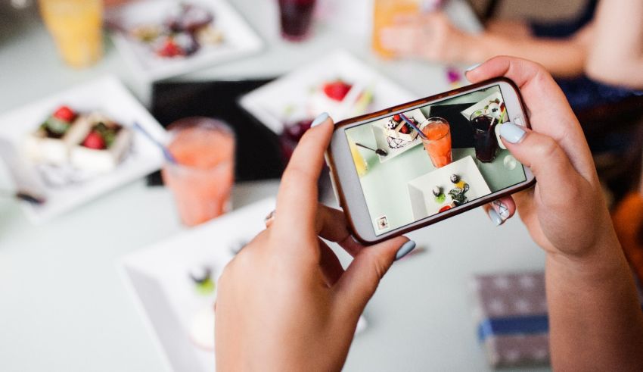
distance camera the white plate at (311, 77)
Answer:
90.8 centimetres.
distance camera the smartphone at (427, 159)
Answer:
60.1 centimetres.
distance camera the rose gold phone case at (406, 107)
Answer:
59.8 centimetres.
distance camera the point at (479, 271)
Answer:
73.4 centimetres.
distance camera the point at (240, 101)
Answer:
86.9 centimetres.
distance camera the point at (30, 81)
Answer:
87.5 centimetres.
how far between the white plate at (311, 77) and the rose gold phone case at (406, 107)
Answer:
32.6 centimetres.
Measure the straight-line distance from the smartphone at (427, 159) to the point at (109, 57).
Answer:
46.7 centimetres.
